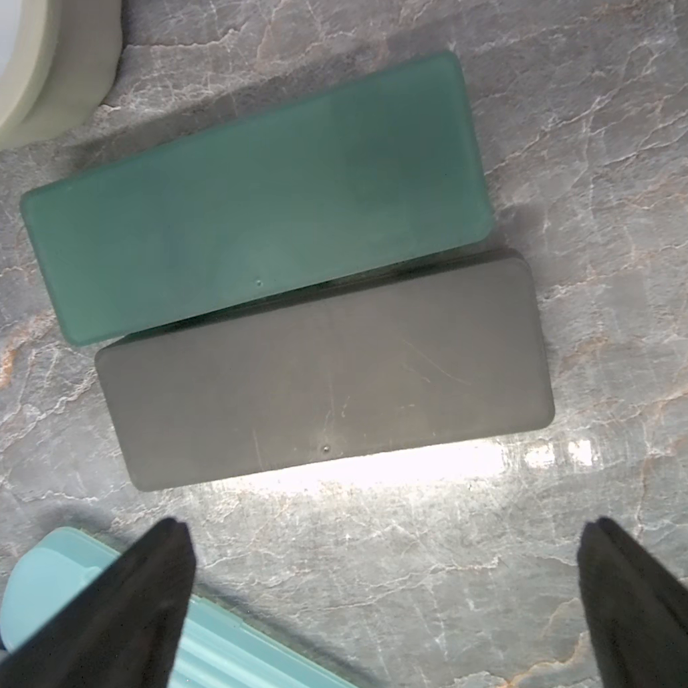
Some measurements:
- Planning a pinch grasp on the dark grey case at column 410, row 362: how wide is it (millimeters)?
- approx. 64 millimeters
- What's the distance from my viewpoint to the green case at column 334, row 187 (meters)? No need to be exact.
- approx. 0.17 meters
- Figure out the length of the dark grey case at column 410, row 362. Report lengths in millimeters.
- approx. 188 millimeters
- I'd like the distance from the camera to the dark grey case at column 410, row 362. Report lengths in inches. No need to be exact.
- approx. 7 inches
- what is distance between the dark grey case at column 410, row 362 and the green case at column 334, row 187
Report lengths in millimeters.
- approx. 71 millimeters
